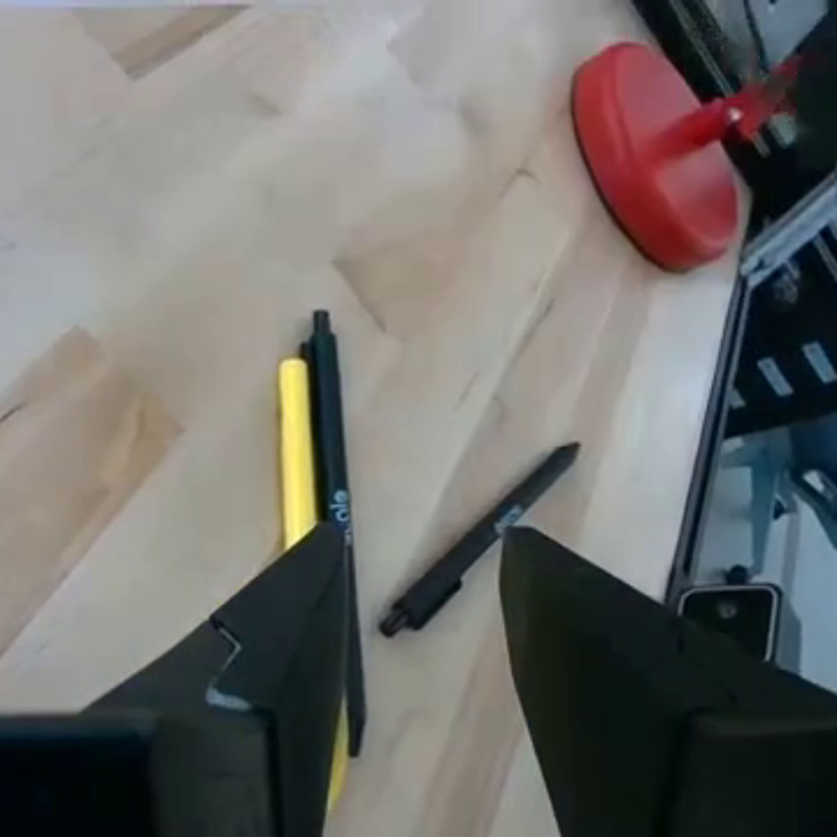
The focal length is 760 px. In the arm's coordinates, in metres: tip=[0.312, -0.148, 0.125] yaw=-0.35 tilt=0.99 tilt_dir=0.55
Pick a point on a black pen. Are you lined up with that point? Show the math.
Black pen: pixel (435, 584)
Going straight down, the gripper lands at: (83, 622)
Error right in the image ~ 0.119 m
Error up in the image ~ 0.021 m
Image right, in the arm's axes = (cos(yaw), sin(yaw)) = (cos(-0.35), sin(-0.35)) = (0.939, -0.343)
Image up, in the arm's axes = (-sin(yaw), cos(yaw)) = (0.343, 0.939)
Move = error right * image right + error up * image up = 0.119 * (0.939, -0.343) + 0.021 * (0.343, 0.939) = (0.119, -0.021) m
Target = tip + move = (0.312, -0.148) + (0.119, -0.021) = (0.431, -0.169) m
Length of the move = sqrt(0.119**2 + (-0.021)**2) = 0.121 m
Lined up (within 0.02 m)? 0.121 >= 0.02, so no
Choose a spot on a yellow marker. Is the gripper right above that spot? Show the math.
Yellow marker: pixel (296, 445)
Going straight down, the gripper lands at: (83, 622)
Error right in the image ~ 0.058 m
Error up in the image ~ 0.058 m
Image right, in the arm's axes = (cos(yaw), sin(yaw)) = (cos(-0.35), sin(-0.35)) = (0.939, -0.343)
Image up, in the arm's axes = (-sin(yaw), cos(yaw)) = (0.343, 0.939)
Move = error right * image right + error up * image up = 0.058 * (0.939, -0.343) + 0.058 * (0.343, 0.939) = (0.074, 0.035) m
Target = tip + move = (0.312, -0.148) + (0.074, 0.035) = (0.386, -0.113) m
Length of the move = sqrt(0.074**2 + 0.035**2) = 0.082 m
Lined up (within 0.02 m)? 0.082 >= 0.02, so no
